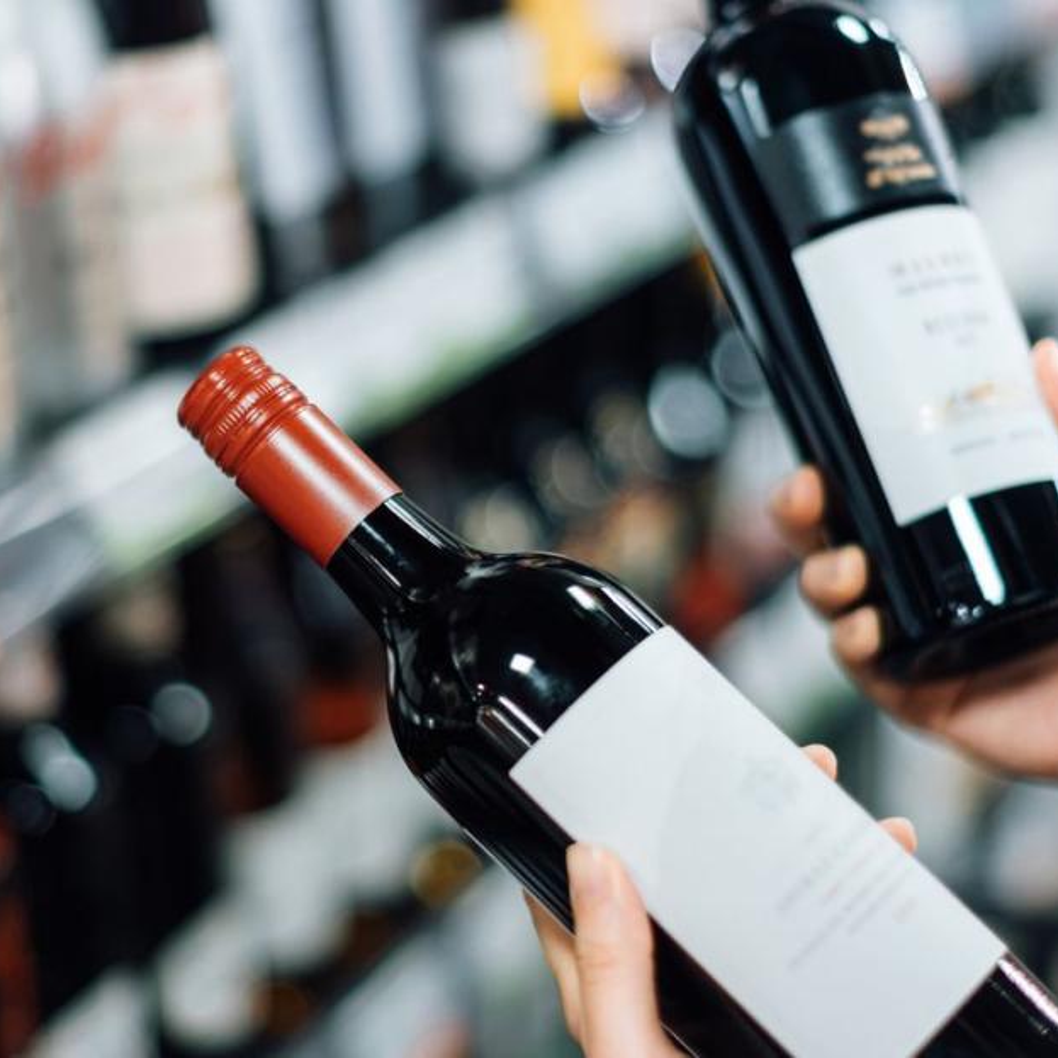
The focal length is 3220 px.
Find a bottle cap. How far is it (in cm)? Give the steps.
Location: (282, 452)
Opposite edges: (202, 372), (360, 523)
Span in pixels = sqrt((360 - 202)^2 + (523 - 372)^2) = 219 px
Actual span: about 5.8 cm
Depth = focal length * actual span / span in pixels = 3220 * 5.8 / 219 = 85.3 cm
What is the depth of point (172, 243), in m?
1.179
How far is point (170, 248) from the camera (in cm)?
117.9
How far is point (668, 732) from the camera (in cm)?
81.9
